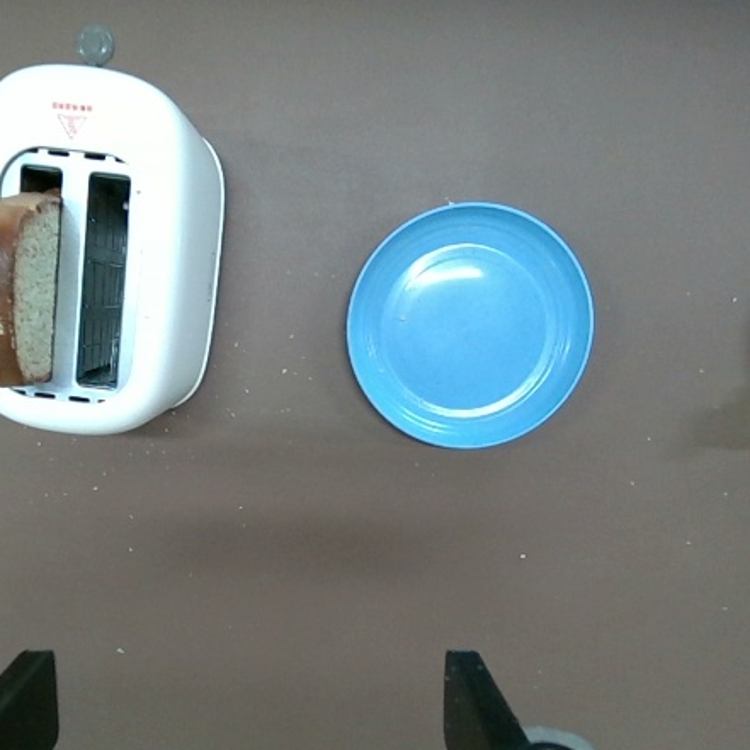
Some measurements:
Relative to the gripper, which way, left or right in the camera view, is the bread at <19, 225>'s sideways misalignment? Answer: left
Would you need to subtract from the bread at <19, 225>'s x-coordinate to reach the centre's x? Answer: no
